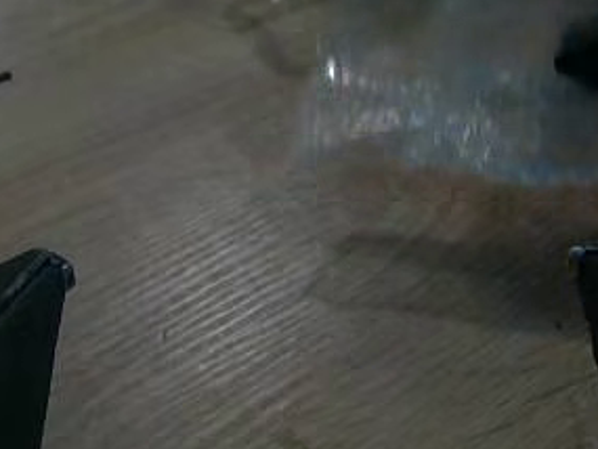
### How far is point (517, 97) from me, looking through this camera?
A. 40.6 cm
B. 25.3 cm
B. 25.3 cm

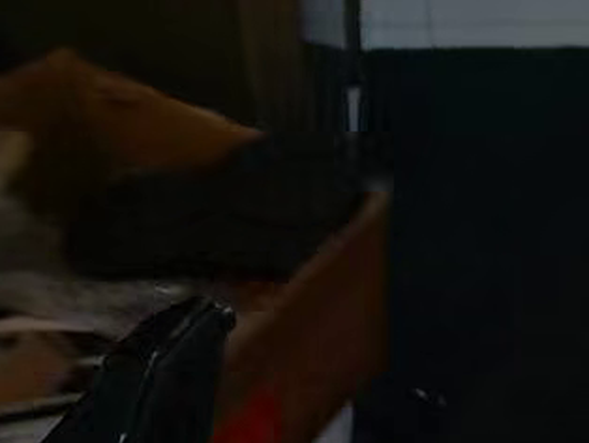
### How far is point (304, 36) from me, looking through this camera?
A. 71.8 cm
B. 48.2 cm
A. 71.8 cm

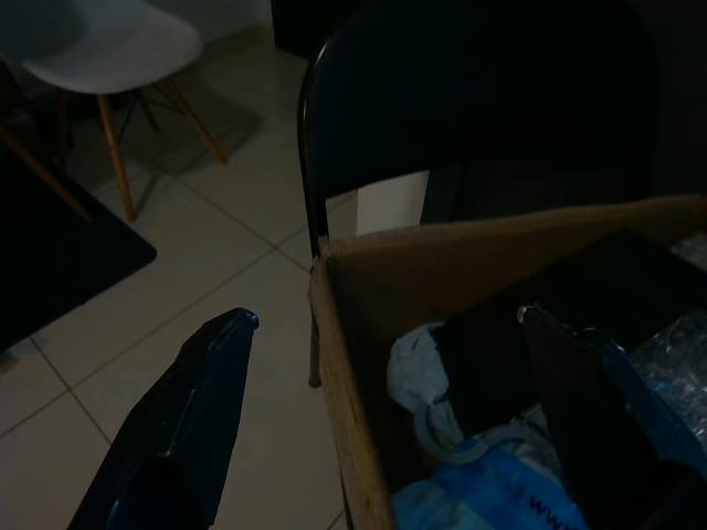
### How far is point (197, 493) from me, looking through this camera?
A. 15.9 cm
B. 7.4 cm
B. 7.4 cm

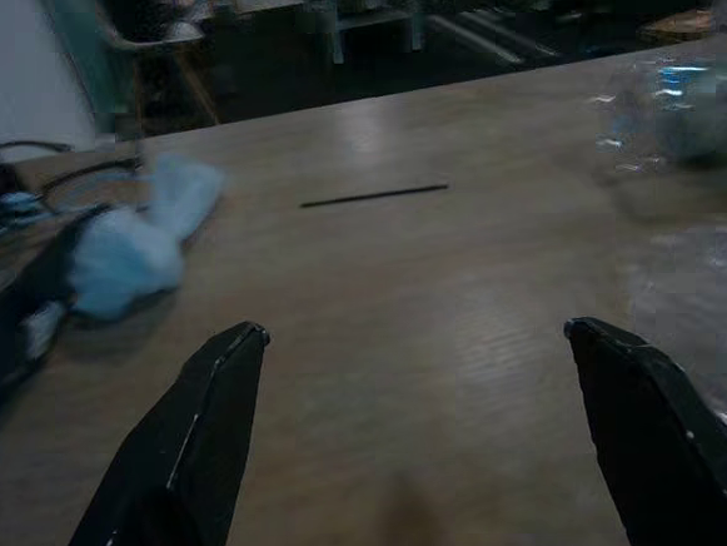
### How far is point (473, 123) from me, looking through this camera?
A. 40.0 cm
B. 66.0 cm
A. 40.0 cm

